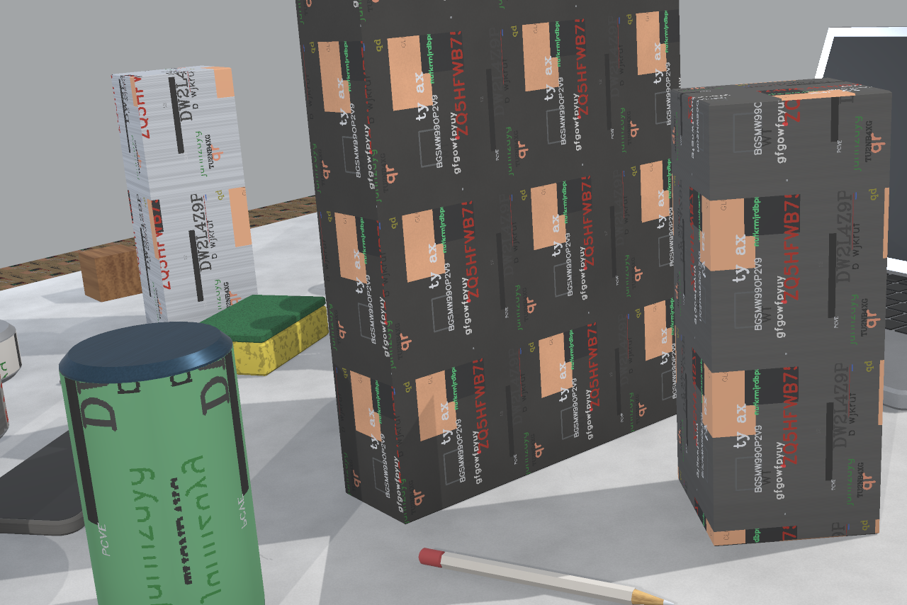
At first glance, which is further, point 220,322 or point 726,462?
point 220,322

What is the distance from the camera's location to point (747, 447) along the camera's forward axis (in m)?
0.500

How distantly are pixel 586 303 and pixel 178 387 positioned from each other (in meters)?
0.251

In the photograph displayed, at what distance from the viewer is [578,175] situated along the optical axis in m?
0.587

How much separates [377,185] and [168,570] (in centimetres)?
18.6

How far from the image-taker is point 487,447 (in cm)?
57.9

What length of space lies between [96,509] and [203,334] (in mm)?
78

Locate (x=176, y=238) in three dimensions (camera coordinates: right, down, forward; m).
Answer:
(-0.204, -0.047, 0.854)

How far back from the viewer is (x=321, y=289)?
101.4 centimetres

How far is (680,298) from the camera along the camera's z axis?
1.782ft

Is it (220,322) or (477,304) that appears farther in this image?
(220,322)

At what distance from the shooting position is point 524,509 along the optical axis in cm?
56.2

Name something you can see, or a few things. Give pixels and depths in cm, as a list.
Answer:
- box [781,305]: 48.3 cm

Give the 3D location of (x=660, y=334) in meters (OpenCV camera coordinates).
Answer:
(0.116, 0.018, 0.647)

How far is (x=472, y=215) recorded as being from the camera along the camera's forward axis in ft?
1.799

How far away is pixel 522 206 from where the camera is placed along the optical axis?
567 millimetres

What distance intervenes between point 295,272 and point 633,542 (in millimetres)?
623

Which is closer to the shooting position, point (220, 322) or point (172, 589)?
point (172, 589)
